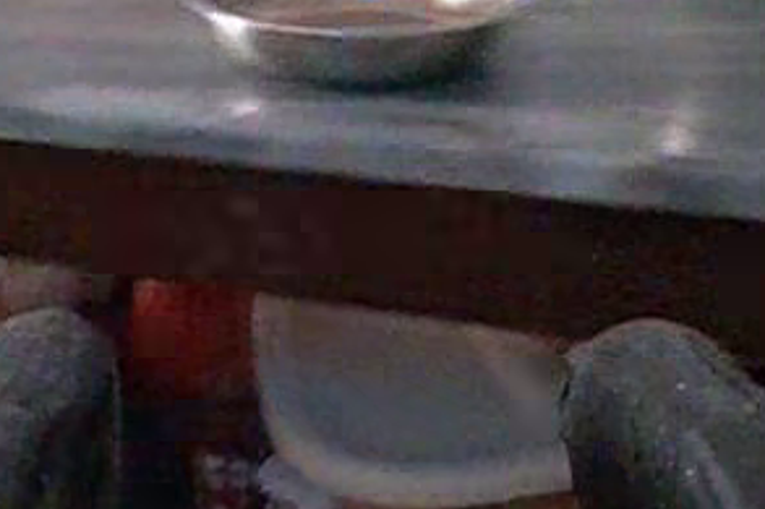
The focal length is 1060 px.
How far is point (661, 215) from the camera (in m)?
0.348
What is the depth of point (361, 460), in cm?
82.0
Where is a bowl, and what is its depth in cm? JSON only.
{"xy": [314, 35], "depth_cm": 38.3}
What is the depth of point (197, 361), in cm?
100.3
